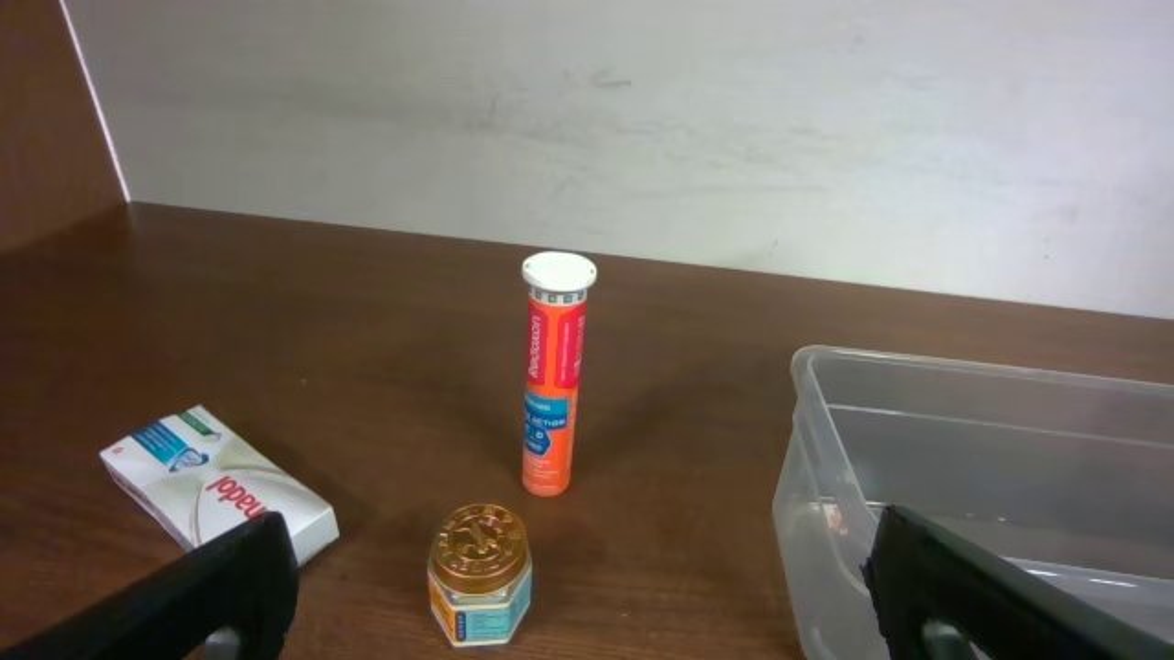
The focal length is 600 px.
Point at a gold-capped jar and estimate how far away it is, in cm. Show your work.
Pixel: (479, 558)
Edges: (430, 575), (531, 575)
Apparent size = 531 − 430 = 101 px
Actual size ≈ 4.1 cm
Depth = focal length × actual size ÷ apparent size = 600 × 4.1 ÷ 101 = 24.4 cm
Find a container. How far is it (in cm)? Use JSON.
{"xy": [1024, 451], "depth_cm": 31.8}
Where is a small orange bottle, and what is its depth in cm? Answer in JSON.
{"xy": [556, 272], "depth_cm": 27.7}
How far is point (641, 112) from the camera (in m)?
0.563
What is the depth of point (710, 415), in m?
0.411
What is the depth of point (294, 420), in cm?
37.1
